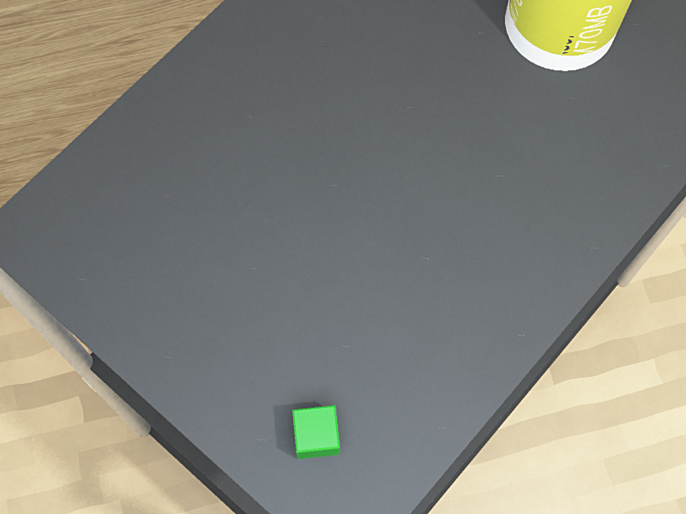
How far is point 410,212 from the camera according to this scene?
53.7cm

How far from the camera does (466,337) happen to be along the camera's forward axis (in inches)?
20.22

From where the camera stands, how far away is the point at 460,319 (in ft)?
1.696

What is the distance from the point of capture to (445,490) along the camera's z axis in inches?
38.70

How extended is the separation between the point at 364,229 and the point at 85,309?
0.146 m

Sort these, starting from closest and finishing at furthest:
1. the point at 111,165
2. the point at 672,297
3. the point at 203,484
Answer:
the point at 111,165 < the point at 203,484 < the point at 672,297

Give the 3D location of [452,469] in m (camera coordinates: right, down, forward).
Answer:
(0.078, 0.151, 0.740)

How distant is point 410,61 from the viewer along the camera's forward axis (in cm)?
56.8

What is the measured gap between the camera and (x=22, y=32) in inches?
79.74

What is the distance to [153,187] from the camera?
1.775 feet

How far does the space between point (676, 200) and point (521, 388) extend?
7.78 inches

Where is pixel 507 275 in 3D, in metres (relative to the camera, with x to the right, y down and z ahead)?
(0.083, 0.009, 0.525)

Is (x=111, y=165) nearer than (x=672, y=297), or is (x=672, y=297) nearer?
(x=111, y=165)

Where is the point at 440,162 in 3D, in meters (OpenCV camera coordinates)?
(0.051, -0.050, 0.547)

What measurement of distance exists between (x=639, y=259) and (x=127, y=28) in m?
1.331

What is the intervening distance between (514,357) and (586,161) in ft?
0.376

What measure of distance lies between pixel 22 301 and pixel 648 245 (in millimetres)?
581

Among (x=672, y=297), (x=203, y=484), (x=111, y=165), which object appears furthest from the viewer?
(x=672, y=297)

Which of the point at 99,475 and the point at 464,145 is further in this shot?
the point at 99,475

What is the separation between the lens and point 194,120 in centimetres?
55.5

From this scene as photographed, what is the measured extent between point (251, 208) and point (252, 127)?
0.047 meters

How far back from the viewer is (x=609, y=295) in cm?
105.5

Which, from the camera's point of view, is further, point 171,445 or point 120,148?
point 171,445
